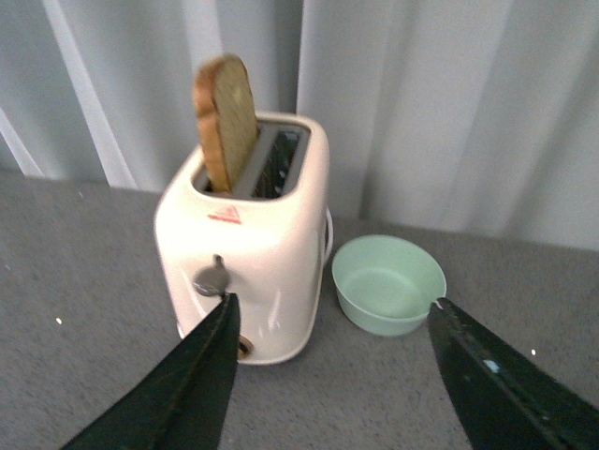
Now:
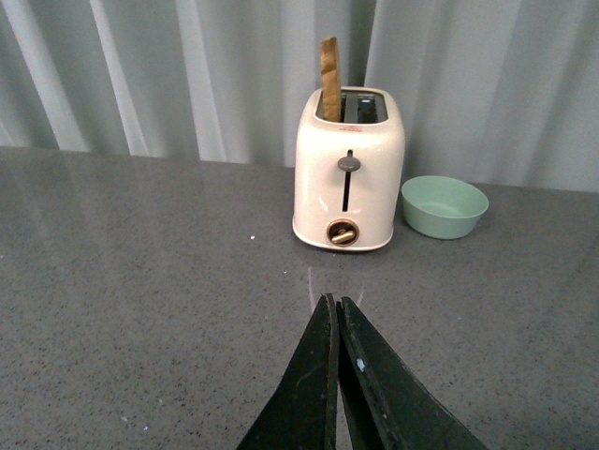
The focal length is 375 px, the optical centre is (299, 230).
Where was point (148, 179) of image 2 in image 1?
[30, 214]
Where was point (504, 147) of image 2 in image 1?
[482, 189]
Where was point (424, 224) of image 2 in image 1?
[357, 317]
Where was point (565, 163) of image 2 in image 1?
[559, 213]
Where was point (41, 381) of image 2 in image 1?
out of view
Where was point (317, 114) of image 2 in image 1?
[195, 179]
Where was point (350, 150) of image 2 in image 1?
[217, 255]
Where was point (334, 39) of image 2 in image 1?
[218, 67]
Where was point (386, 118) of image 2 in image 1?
[294, 185]
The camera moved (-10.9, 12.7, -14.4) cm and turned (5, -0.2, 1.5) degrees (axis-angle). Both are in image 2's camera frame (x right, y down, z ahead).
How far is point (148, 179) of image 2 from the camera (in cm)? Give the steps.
Match in image 1: (30, 214)
Lens distortion: small
With the camera's turn undone = (30, 214) rotated by (-5, 0.2, -1.5) degrees = (32, 254)
Shift in x = 32 − 148 = -116 px
Pixels from centre = 32 − 299 = -267 px
Depth = (focal length × move right − pixels from centre × move ahead) / shift = (375 × (-10.9) − (-267) × (-14.4)) / (-116) = (-4087.5 − 3844.8) / (-116) = -7932.3 / (-116) = 68.4 cm
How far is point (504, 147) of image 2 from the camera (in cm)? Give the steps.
Match in image 1: (482, 189)
Lens distortion: small
With the camera's turn undone = (482, 189) rotated by (-5, 0.2, -1.5) degrees = (482, 217)
Shift in y = 217 − 147 = 70 px
Pixels from centre = 217 − 230 = -13 px
Depth = (focal length × move down − pixels from centre × move ahead) / shift = (375 × 12.7 − (-13) × (-14.4)) / 70 = (4762.5 − 187.2) / 70 = 4575.3 / 70 = 65.4 cm
